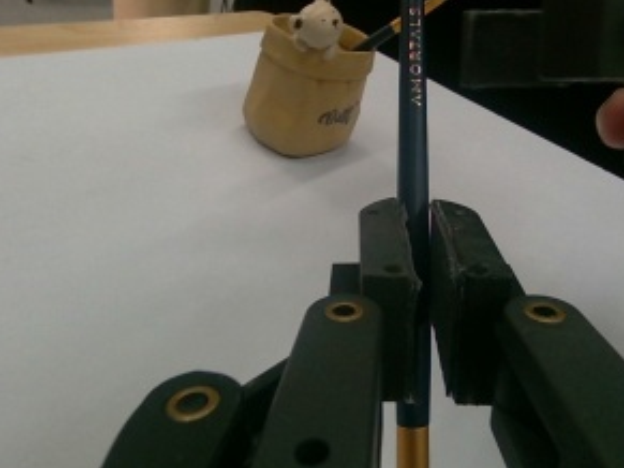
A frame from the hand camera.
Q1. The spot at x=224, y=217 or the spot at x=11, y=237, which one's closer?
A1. the spot at x=11, y=237

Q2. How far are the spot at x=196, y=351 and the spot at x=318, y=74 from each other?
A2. 7.3 in

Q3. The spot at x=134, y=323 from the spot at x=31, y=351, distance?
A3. 1.4 in

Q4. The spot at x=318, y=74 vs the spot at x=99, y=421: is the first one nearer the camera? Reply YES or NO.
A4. NO

